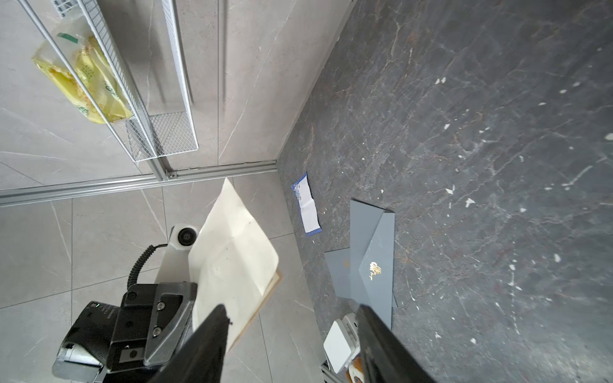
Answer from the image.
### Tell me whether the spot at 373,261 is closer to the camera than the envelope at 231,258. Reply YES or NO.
NO.

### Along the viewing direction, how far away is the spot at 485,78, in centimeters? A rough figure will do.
Depth: 23 cm.

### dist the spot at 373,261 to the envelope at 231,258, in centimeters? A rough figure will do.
About 33 cm.

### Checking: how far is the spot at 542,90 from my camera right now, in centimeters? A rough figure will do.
19 cm, roughly.

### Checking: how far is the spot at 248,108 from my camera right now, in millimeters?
Approximately 591 mm.

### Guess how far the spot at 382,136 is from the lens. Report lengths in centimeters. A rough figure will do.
36 cm or so.

